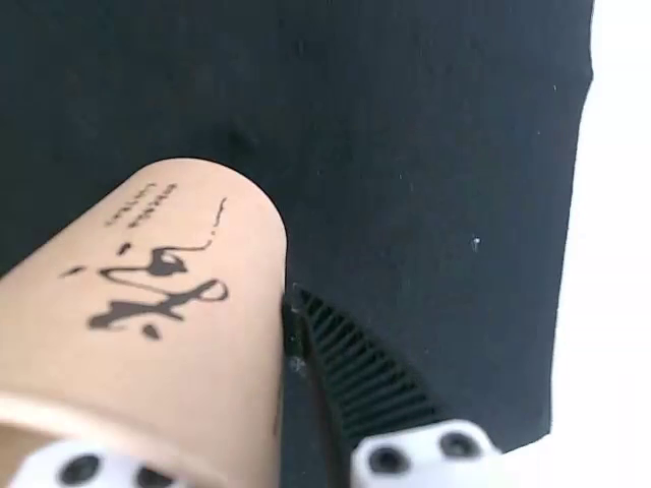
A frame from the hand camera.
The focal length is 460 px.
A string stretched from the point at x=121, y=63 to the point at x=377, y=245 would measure 14.1 cm.
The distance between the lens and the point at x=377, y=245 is 23.9 cm.
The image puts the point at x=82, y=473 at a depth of 7.2 cm.
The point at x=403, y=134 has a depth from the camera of 23.2 cm.
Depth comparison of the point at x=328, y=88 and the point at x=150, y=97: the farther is the point at x=328, y=88.
